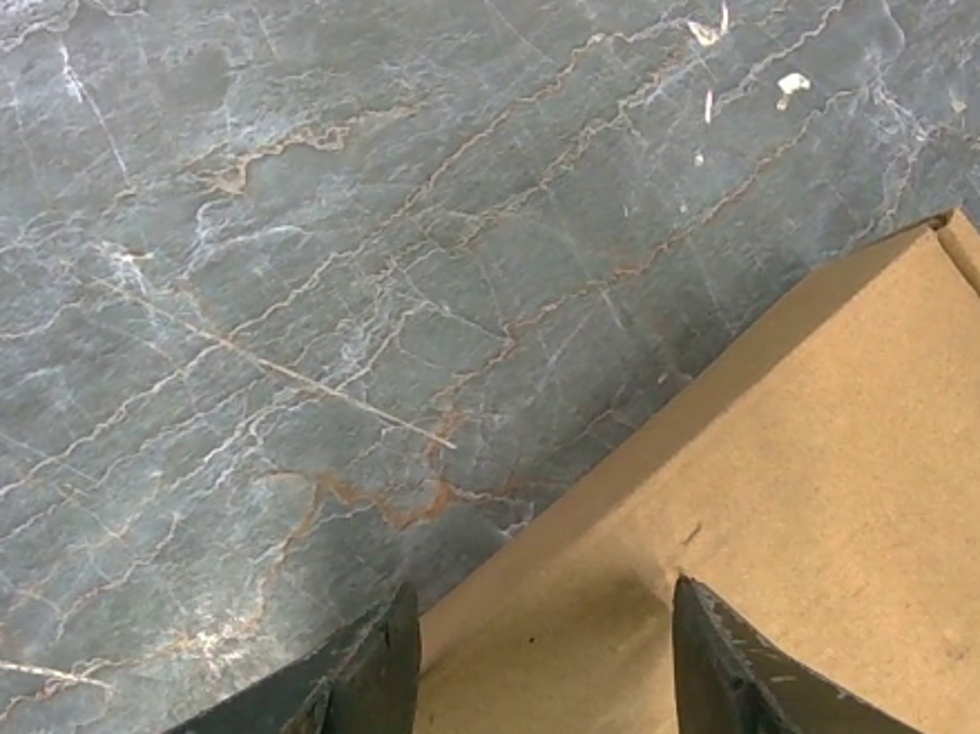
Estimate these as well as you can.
The distance separating the cardboard near column 891, row 476 from the fingertips is 0.070m.
